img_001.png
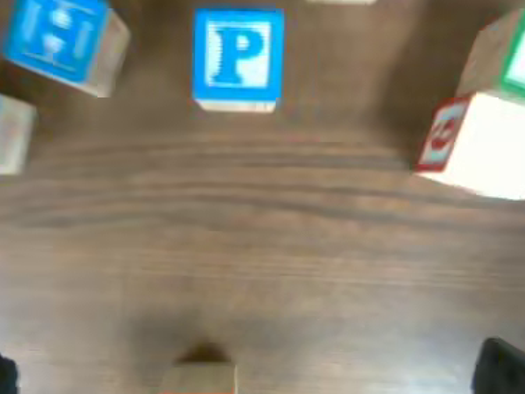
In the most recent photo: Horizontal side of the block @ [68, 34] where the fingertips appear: right
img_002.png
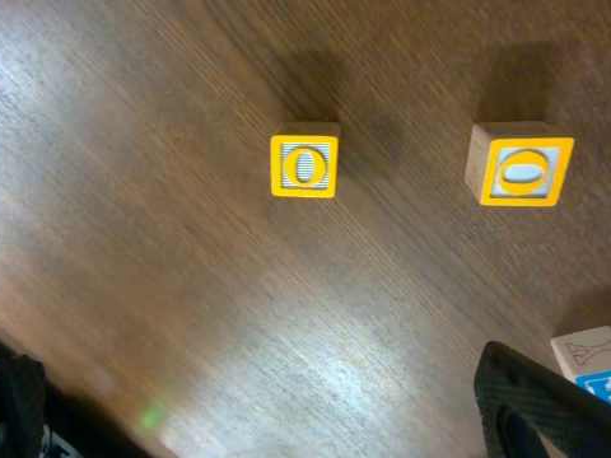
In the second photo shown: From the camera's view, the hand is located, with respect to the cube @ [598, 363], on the left.
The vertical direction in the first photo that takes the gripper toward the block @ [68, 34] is up.
